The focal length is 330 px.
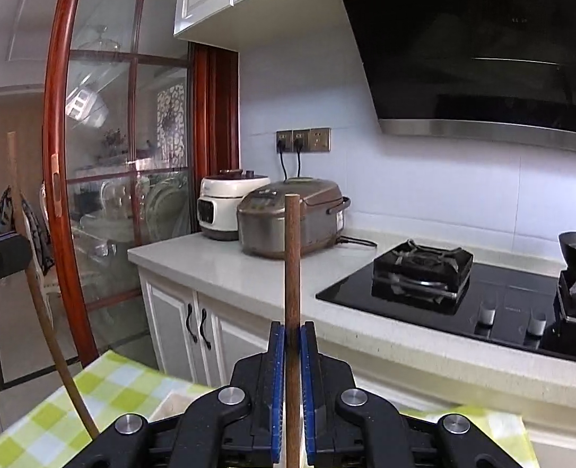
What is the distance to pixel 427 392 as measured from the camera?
1.586ft

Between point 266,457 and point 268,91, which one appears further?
point 268,91

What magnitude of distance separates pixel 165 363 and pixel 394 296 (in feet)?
3.077

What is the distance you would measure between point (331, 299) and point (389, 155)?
61.2 centimetres

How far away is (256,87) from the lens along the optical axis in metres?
1.354

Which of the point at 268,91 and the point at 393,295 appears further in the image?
the point at 268,91

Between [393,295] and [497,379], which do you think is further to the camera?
[393,295]

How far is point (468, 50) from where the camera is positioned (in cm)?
63.0

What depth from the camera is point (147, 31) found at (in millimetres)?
1134

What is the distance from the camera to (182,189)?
1.465m

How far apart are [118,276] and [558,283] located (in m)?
1.526

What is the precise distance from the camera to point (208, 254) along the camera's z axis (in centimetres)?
101.9

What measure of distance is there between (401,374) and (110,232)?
116.5cm

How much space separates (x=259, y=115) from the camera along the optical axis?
137.3cm

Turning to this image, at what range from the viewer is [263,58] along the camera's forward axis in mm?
1296

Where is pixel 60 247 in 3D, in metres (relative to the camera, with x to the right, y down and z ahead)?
(-0.816, 0.037, 0.971)

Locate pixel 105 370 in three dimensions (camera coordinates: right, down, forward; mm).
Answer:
(-367, 267, 540)

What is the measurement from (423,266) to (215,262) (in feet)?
1.873

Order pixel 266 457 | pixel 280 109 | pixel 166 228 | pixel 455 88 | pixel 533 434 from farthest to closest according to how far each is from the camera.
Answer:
1. pixel 166 228
2. pixel 280 109
3. pixel 455 88
4. pixel 533 434
5. pixel 266 457

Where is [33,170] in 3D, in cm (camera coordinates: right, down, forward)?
(-400.0, -107.2, 393.5)

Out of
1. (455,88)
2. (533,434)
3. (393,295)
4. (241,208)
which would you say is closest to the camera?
(533,434)

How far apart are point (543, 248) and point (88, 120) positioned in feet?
5.314

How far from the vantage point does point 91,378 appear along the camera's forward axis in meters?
0.507
